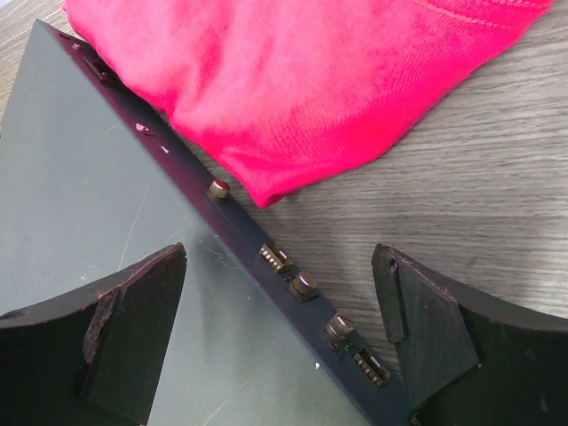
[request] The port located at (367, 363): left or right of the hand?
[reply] right
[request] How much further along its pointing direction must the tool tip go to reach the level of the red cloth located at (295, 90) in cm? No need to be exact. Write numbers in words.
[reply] seven centimetres
